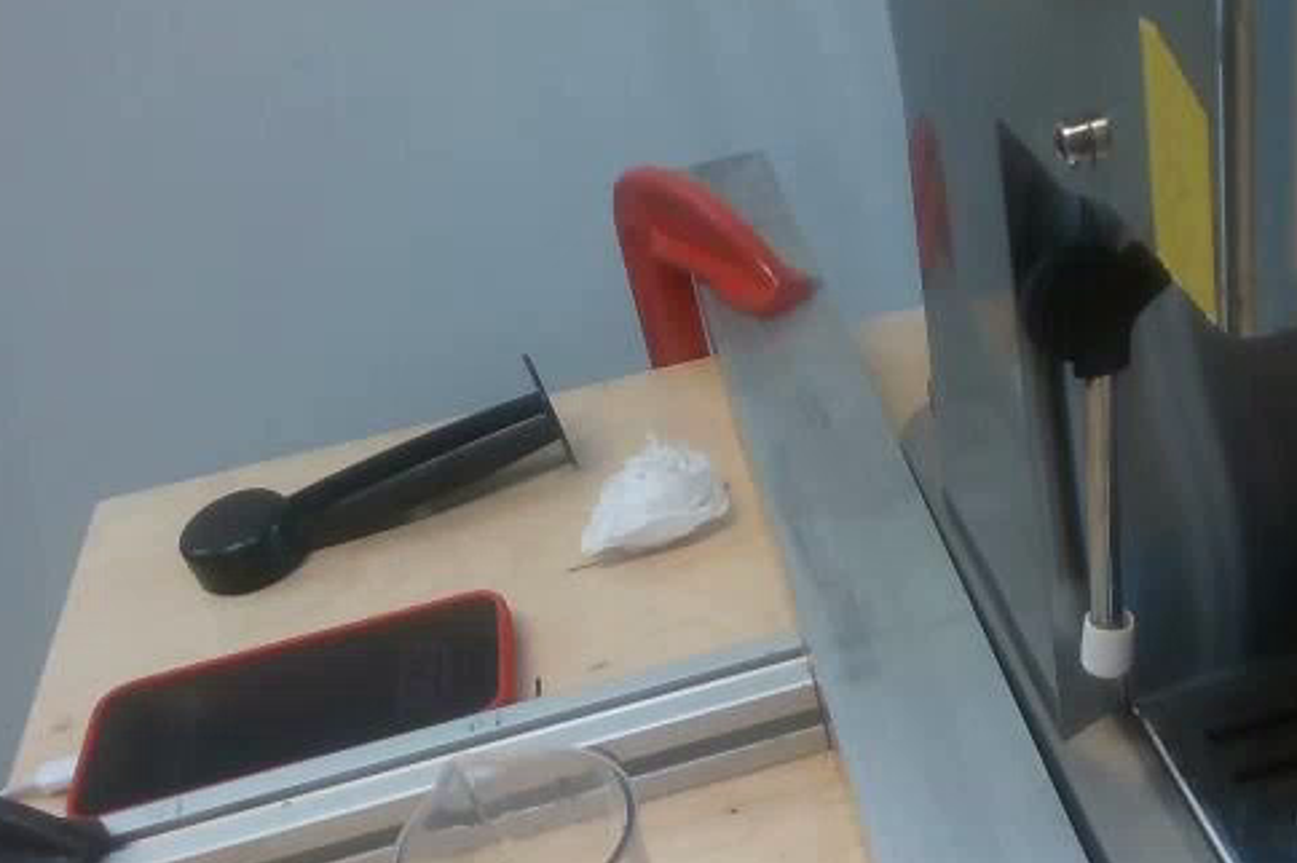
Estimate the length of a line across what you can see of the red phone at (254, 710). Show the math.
True size ≈ 14.7 cm
Edges: (79, 757), (514, 641)
Apparent size = sqrt((514 - 79)^2 + (757 - 641)^2) = 450 px
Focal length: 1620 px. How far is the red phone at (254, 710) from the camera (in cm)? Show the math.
Depth = focal length * true size / apparent size = 1620 * 14.7 / 450 = 52.9 cm
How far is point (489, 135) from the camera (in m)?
0.973
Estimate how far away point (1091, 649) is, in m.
0.403
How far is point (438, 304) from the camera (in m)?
1.026
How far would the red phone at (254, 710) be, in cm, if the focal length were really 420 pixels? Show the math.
Depth = focal length * true size / apparent size = 420 * 14.7 / 450 = 13.7 cm
